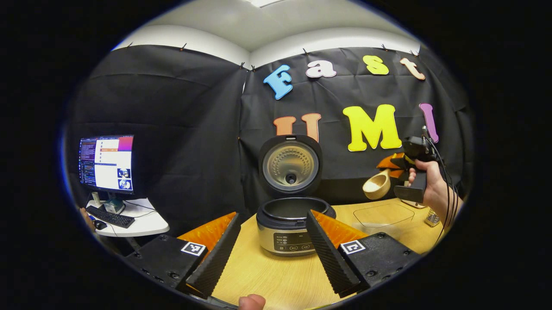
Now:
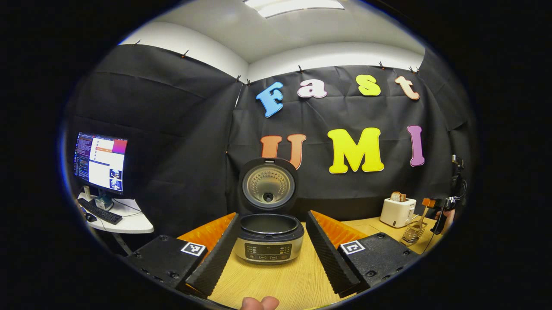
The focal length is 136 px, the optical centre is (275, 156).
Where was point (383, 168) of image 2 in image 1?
[401, 144]
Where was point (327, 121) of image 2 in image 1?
[341, 99]
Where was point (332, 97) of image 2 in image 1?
[342, 76]
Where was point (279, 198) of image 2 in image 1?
[303, 179]
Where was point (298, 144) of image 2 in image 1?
[313, 123]
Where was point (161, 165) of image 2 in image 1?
[171, 158]
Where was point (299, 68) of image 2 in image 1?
[304, 50]
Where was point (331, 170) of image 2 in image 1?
[350, 148]
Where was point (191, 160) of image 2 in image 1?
[203, 150]
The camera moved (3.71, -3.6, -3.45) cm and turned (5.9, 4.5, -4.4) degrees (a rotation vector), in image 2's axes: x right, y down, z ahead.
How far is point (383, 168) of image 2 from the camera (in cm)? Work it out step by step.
Match in image 1: (401, 144)
Lens distortion: too large to triangulate
Estimated depth: about 58.7 cm
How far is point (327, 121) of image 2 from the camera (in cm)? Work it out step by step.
Match in image 1: (341, 99)
Lens distortion: too large to triangulate
Estimated depth: about 79.5 cm
